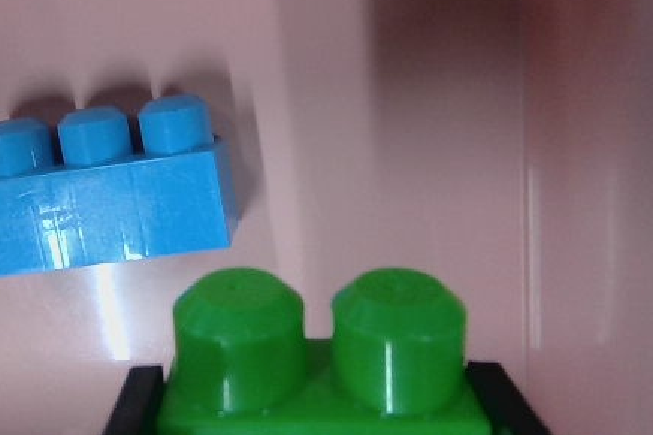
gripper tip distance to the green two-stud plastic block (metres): 0.04
